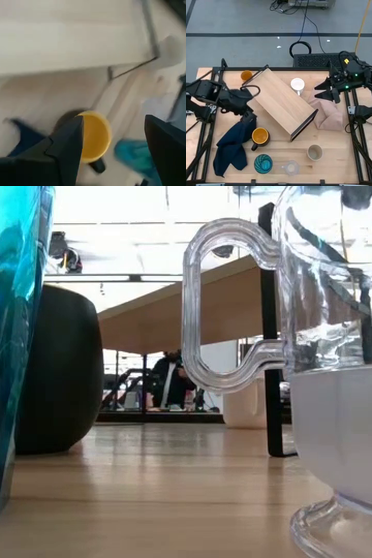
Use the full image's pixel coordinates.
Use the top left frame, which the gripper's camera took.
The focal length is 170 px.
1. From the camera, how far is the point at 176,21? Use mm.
about 592 millimeters
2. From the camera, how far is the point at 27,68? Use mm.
about 237 millimeters
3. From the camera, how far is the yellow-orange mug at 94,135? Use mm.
about 322 millimeters
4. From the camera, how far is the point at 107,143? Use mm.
about 310 millimeters
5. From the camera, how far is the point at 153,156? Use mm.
about 92 millimeters
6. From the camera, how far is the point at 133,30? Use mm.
about 321 millimeters
